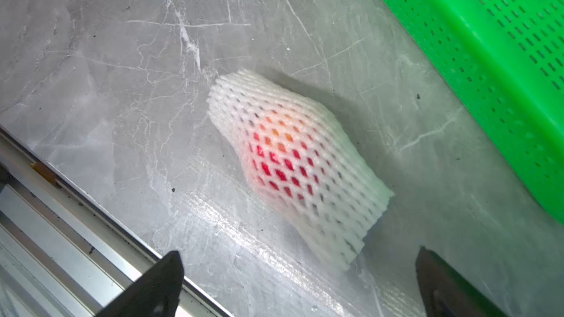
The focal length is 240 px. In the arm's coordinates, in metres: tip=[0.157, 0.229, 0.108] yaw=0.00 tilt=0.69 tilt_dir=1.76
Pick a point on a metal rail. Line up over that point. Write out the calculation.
Metal rail: at (76, 211)
Going straight down, the gripper lands at: (315, 234)
Error right in the picture: about -0.230 m
Error up in the picture: about 0.003 m
Picture right, in the arm's axes = (cos(yaw), sin(yaw)) = (cos(0.00), sin(0.00)) = (1.000, 0.000)
Picture up, in the arm's axes = (-sin(yaw), cos(yaw)) = (0.000, 1.000)
Move = error right * picture right + error up * picture up = -0.230 * (1.000, 0.000) + 0.003 * (0.000, 1.000) = (-0.230, 0.003) m
Target = tip + move = (0.157, 0.229) + (-0.230, 0.003) = (-0.073, 0.232) m
Distance to move = sqrt((-0.230)^2 + 0.003^2) = 0.230 m
Already lined up (within 0.02 m)? 0.230 >= 0.02, so no
